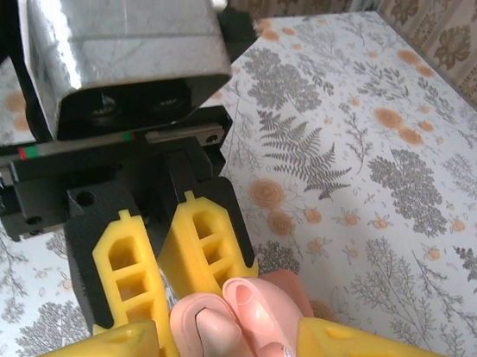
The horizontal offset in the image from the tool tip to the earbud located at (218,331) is 3mm to the left.
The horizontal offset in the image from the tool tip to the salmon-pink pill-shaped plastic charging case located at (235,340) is 3mm to the right.
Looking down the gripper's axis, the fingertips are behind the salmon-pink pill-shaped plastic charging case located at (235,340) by 12mm.
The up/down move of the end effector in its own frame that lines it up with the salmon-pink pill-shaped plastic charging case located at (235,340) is 14mm down.
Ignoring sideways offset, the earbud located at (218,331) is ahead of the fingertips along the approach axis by 12mm.
